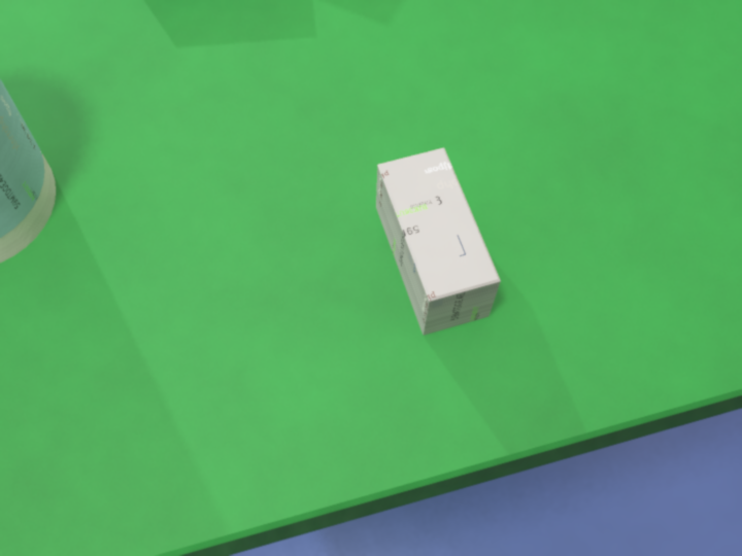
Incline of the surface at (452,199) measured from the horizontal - 0 deg
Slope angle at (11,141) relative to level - 90 deg
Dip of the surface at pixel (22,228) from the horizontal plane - 90 deg
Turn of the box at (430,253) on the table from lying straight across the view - 73 deg
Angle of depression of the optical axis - 63 deg
